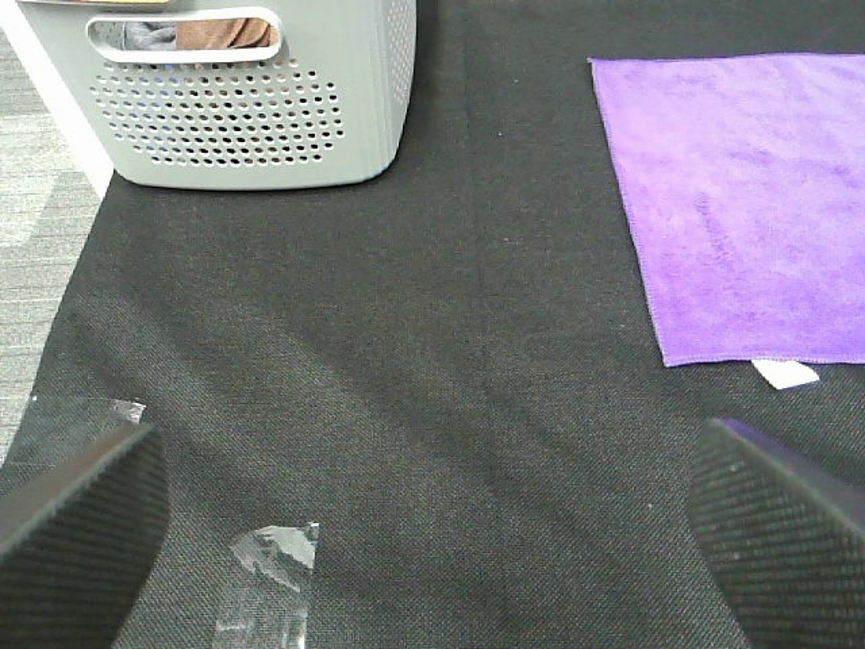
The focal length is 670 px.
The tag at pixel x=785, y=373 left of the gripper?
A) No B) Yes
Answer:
A) No
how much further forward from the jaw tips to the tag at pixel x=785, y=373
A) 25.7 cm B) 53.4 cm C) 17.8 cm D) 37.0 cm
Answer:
A) 25.7 cm
